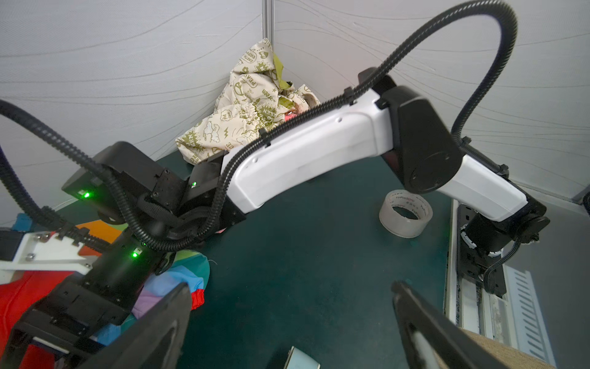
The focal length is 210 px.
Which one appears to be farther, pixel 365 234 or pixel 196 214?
pixel 365 234

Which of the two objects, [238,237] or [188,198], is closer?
[188,198]

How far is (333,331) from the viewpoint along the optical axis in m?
0.309

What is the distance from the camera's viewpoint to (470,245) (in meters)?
0.415

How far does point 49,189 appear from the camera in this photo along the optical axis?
0.407 metres

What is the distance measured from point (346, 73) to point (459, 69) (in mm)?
312

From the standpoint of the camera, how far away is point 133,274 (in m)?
0.208

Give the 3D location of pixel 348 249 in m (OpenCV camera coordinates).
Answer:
(0.110, 0.127, 0.412)

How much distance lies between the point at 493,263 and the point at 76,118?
859mm

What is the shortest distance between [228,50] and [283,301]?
0.705 m

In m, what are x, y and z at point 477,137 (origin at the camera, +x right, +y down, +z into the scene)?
(0.519, -0.114, 0.580)

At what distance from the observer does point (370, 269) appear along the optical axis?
0.383m

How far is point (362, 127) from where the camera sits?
7.33 inches

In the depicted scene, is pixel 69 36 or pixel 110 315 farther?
pixel 69 36

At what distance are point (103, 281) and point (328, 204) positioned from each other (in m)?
0.403

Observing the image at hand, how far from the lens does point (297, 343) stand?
11.58 inches

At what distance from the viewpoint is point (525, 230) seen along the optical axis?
330 mm

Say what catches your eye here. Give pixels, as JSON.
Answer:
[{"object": "clear tape roll", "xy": [406, 214]}]
